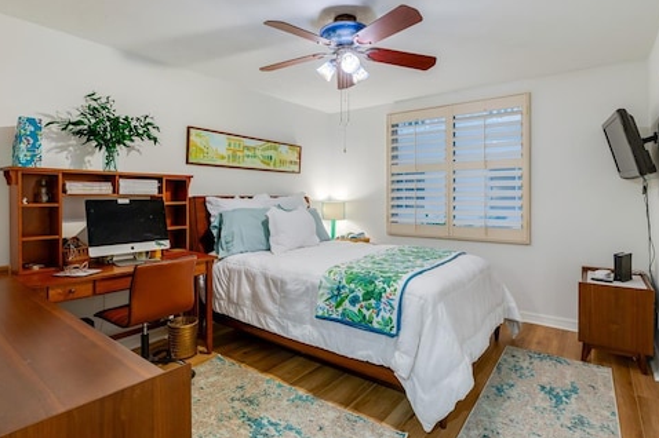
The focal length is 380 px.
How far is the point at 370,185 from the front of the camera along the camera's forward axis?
4960mm

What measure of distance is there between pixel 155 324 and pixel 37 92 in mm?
2007

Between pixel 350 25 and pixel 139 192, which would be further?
pixel 139 192

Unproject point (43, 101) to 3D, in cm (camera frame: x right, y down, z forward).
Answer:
(-205, -85, 262)

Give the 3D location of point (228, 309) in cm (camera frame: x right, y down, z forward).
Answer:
(-85, 74, 317)

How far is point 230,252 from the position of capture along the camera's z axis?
3302 millimetres

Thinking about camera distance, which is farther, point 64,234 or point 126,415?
point 64,234

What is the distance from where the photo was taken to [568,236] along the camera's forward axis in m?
3.68

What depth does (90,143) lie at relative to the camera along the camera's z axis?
9.45 feet

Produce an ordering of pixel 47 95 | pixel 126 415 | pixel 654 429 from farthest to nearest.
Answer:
pixel 47 95 > pixel 654 429 > pixel 126 415

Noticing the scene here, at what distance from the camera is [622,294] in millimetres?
2788

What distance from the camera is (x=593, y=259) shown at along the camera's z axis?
356 cm

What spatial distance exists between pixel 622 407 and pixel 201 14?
3604mm

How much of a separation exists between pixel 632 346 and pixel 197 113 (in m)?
4.06

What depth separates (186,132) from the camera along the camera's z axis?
352 centimetres

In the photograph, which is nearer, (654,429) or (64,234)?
(654,429)

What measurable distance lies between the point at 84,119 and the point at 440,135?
3487 millimetres

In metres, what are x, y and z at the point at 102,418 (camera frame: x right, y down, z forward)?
(-0.43, 0.37, 0.72)

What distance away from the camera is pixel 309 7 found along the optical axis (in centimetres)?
225

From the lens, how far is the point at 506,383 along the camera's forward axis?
265 cm

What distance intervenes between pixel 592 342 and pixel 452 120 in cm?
248

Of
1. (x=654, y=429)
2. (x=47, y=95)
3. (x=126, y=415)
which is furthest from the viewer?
(x=47, y=95)

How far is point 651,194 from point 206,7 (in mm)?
3719
